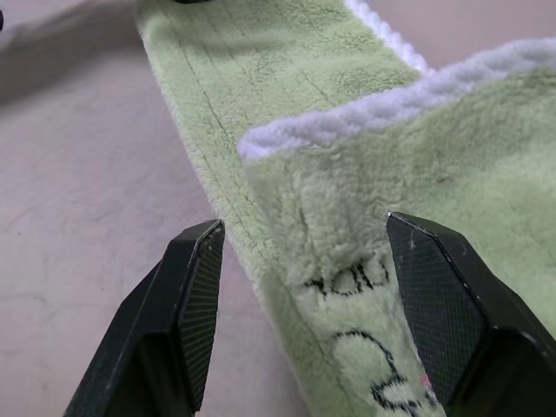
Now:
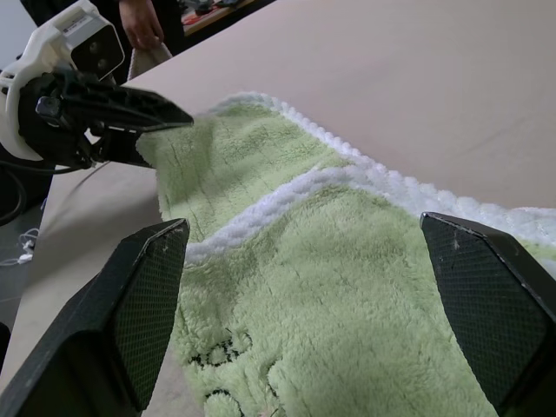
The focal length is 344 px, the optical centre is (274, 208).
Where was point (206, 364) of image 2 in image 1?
moved
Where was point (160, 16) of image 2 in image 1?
out of view
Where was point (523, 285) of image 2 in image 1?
on the gripper
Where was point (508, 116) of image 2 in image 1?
out of view
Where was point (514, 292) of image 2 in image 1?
on the gripper
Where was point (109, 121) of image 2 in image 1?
out of view
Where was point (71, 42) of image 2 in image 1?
out of view
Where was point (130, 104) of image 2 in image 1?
out of view
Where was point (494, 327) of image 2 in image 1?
on the gripper
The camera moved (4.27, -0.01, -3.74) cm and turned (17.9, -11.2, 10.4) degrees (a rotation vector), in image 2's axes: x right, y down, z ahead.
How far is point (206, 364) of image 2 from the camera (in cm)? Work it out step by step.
Same point in image 1: it moved, so can't triangulate
Estimated depth: about 11.8 cm
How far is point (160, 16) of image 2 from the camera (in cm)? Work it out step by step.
Same point in image 1: out of view, so can't triangulate
Estimated depth: about 88.5 cm
